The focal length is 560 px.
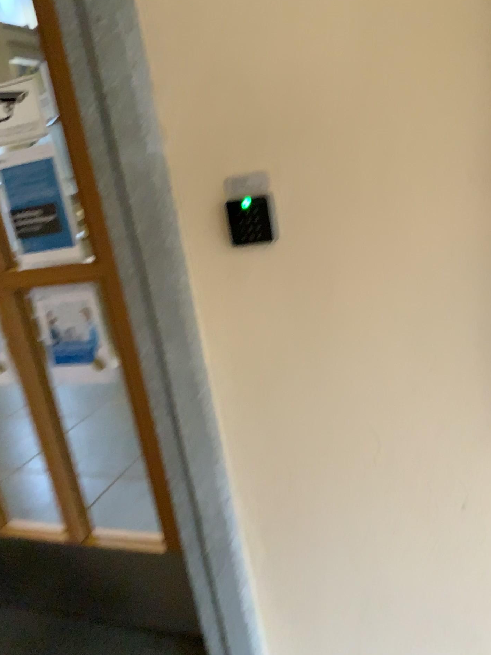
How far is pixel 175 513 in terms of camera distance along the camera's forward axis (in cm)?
124

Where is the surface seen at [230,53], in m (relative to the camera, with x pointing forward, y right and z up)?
(0.95, -0.03, 0.47)

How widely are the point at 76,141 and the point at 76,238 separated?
0.37 m

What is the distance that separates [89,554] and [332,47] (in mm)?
1626

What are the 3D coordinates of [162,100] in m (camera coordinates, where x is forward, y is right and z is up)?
(1.01, -0.15, 0.41)

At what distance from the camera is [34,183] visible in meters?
1.47

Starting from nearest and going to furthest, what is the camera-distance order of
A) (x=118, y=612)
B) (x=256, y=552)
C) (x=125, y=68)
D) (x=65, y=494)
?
(x=125, y=68)
(x=256, y=552)
(x=65, y=494)
(x=118, y=612)

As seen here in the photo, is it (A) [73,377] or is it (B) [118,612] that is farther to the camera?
(B) [118,612]

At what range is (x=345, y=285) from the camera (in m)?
1.01

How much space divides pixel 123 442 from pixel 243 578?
2.06m

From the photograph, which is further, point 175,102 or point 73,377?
point 73,377

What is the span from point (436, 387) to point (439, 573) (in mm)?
398

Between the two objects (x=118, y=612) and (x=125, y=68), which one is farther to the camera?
(x=118, y=612)

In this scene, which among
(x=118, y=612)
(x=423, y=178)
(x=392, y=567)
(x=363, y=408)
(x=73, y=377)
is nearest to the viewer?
(x=423, y=178)

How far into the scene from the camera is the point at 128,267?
3.60 ft

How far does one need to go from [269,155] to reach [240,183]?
72mm

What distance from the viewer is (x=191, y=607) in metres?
1.74

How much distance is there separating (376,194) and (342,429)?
45cm

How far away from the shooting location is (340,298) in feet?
3.34

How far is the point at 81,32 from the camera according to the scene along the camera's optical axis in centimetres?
98

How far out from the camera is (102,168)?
1.05 meters

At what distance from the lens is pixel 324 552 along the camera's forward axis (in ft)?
3.91

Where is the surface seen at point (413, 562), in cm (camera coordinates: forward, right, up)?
(113, 34, -47)
